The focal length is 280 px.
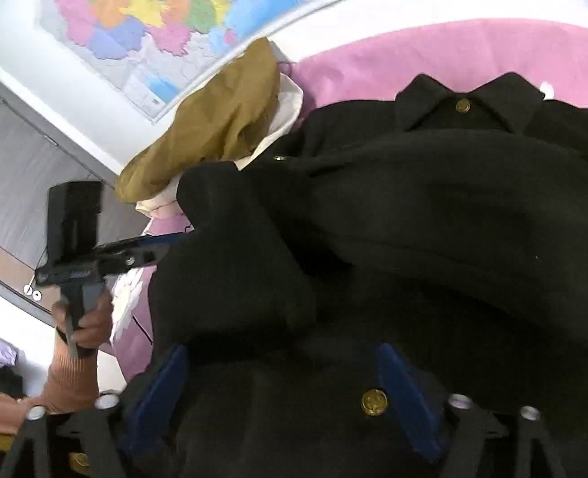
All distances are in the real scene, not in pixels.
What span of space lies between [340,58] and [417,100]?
20.5 centimetres

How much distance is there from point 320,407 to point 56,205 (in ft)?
0.931

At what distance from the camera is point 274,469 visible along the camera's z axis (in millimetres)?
98

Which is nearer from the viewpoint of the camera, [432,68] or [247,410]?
[247,410]

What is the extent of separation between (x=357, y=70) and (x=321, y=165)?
252mm

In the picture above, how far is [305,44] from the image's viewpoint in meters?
0.365

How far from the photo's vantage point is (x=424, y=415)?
0.060m

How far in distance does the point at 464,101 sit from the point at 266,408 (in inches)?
10.43

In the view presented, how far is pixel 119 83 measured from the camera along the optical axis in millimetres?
611

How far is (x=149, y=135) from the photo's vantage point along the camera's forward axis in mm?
852

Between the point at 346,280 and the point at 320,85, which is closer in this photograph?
the point at 346,280

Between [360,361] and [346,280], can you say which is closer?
[360,361]

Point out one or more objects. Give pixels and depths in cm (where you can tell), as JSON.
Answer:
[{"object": "wall map", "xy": [172, 14]}, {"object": "gold button", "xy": [373, 401], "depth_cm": 11.1}]

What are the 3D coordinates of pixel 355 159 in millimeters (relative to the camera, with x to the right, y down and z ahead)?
(43, -56, 185)

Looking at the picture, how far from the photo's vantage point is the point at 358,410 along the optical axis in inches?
4.35

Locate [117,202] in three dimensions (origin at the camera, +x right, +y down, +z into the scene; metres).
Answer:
(-0.953, -0.228, 1.288)

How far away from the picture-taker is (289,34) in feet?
1.169

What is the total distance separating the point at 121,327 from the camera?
392mm
